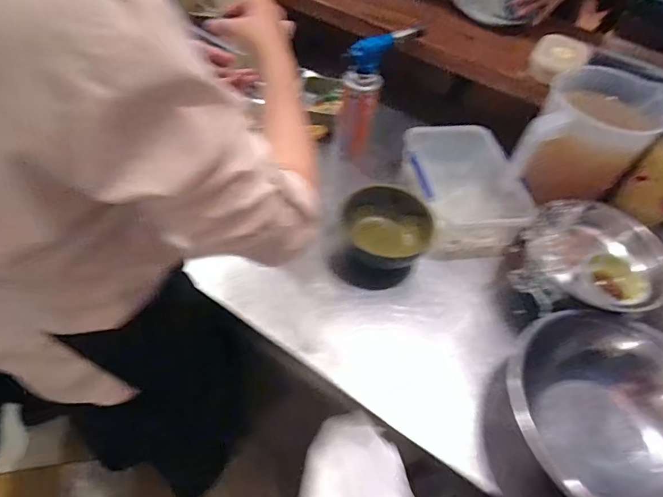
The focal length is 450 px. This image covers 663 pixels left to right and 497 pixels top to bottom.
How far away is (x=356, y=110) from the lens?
31.63 inches

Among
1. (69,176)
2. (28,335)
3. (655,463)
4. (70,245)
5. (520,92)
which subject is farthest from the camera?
(520,92)

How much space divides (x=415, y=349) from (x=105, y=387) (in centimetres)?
44.7

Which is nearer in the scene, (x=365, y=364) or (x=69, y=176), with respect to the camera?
(x=69, y=176)

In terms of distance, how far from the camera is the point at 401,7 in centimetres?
102.0

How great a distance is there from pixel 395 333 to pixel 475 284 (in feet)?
0.491

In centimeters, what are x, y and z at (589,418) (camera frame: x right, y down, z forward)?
(34.3, 22.7, 62.0)

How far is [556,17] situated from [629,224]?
0.671 metres

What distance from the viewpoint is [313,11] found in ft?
2.951

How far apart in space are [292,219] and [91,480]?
110.4 cm

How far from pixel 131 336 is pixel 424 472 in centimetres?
87.3

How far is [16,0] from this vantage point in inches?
9.65

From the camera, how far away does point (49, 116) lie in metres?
0.269

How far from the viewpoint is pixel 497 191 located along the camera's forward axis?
2.511 ft

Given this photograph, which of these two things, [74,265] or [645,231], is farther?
[645,231]

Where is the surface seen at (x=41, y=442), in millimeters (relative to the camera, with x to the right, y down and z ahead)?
(-798, 534, 1177)

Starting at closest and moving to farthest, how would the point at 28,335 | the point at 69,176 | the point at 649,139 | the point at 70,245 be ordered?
the point at 69,176 → the point at 70,245 → the point at 28,335 → the point at 649,139

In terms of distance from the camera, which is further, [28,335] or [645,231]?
[645,231]

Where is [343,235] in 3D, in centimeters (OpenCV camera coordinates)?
(1.8, -2.2, 73.9)

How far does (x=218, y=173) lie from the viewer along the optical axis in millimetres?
340

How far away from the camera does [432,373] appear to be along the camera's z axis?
715 mm

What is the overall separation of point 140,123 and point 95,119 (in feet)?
0.089

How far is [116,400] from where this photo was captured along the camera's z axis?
523 mm
